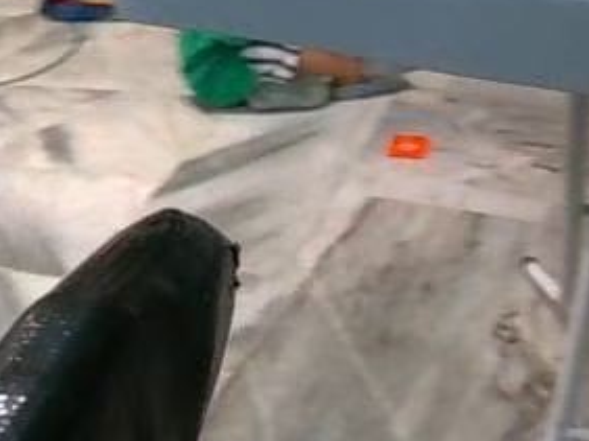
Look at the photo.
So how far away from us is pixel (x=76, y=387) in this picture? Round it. That's 3 in.
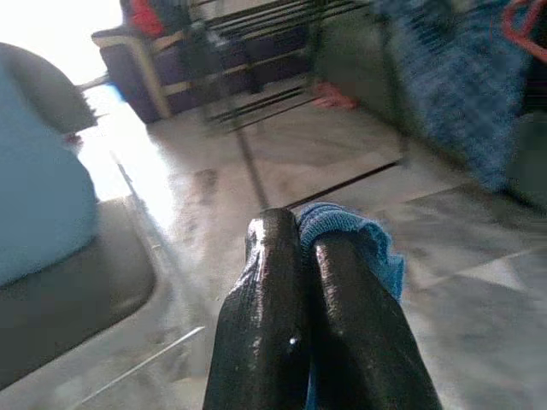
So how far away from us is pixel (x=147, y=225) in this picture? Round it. That's 26 in.
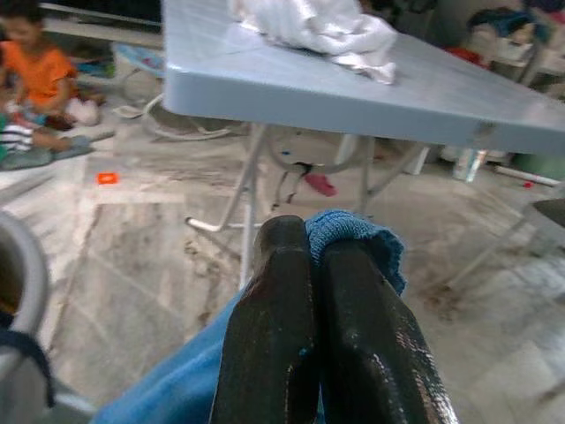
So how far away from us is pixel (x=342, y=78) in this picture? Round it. That's 16 in.
